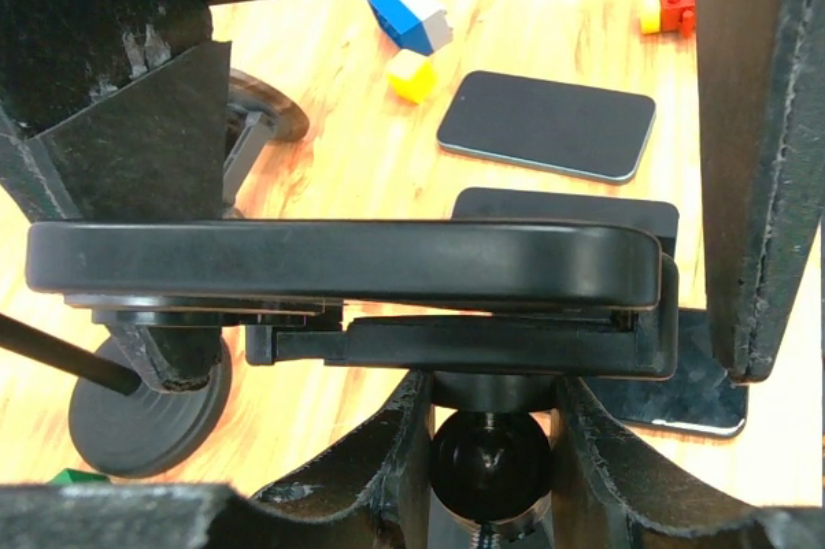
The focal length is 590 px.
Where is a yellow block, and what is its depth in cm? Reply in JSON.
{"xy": [409, 69], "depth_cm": 44.0}
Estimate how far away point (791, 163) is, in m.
0.071
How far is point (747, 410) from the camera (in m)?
0.306
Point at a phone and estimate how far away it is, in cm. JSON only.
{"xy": [542, 123], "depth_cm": 41.2}
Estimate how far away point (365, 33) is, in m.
0.506
